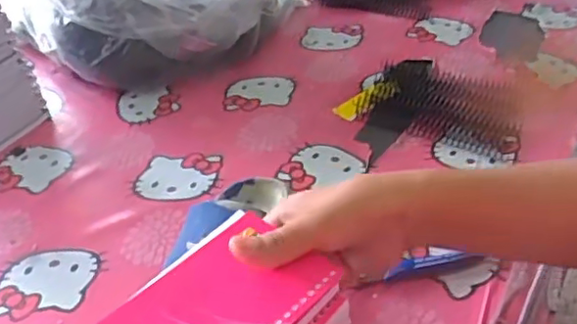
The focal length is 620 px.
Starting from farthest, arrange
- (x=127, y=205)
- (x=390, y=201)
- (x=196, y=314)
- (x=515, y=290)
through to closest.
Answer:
(x=127, y=205), (x=515, y=290), (x=390, y=201), (x=196, y=314)

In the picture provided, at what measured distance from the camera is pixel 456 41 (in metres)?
0.781

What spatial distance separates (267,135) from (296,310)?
0.337 metres

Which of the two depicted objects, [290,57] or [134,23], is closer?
[134,23]

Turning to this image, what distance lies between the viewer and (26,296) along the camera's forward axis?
512mm

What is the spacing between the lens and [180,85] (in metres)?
0.741

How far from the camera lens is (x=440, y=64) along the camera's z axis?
73.3 centimetres

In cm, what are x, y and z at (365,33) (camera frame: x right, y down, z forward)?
(10.1, -16.8, 80.8)

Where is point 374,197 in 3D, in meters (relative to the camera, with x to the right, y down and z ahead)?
(0.052, 0.021, 0.373)

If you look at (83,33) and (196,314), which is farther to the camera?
(83,33)

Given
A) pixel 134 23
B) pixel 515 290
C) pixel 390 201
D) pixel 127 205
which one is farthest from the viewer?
pixel 134 23

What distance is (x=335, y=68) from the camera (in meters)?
0.755

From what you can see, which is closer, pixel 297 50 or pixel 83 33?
pixel 83 33

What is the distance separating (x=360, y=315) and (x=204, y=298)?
164 millimetres

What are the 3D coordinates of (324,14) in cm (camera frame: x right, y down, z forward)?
(5.1, -20.7, 86.2)

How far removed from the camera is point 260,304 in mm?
339

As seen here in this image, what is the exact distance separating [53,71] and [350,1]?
415mm

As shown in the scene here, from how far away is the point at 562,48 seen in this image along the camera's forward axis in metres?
0.741

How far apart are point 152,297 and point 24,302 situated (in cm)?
20.9

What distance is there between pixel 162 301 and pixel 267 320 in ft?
0.199

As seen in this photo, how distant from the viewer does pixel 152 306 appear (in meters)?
0.345

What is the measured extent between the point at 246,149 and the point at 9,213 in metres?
0.231

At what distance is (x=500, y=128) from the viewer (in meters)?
0.625
